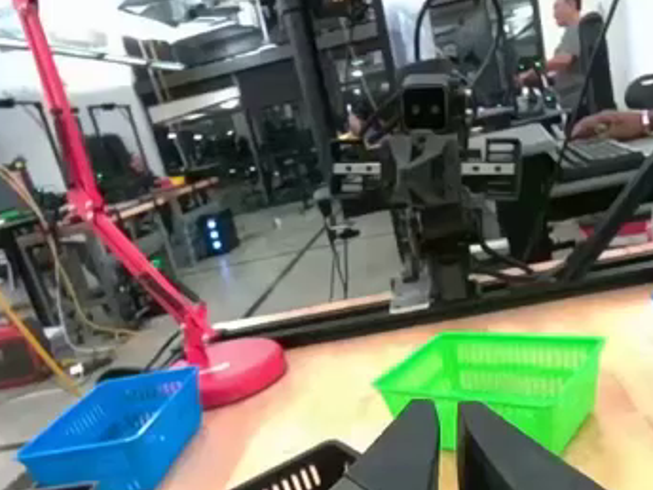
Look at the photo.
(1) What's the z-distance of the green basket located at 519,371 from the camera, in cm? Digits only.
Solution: 51.4
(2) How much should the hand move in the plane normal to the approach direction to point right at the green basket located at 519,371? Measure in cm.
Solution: right 9.9 / down 15.5
